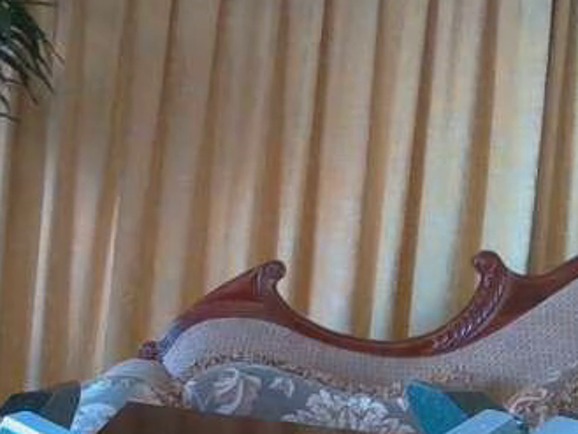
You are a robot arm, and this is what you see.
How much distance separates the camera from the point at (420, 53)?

241.4 cm.

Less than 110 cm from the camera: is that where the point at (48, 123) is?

No.

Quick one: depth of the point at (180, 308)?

241.5 cm.

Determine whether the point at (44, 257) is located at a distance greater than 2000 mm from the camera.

Yes.

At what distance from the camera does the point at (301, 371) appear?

167.5 cm.

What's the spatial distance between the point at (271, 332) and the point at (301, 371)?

17.8 cm.

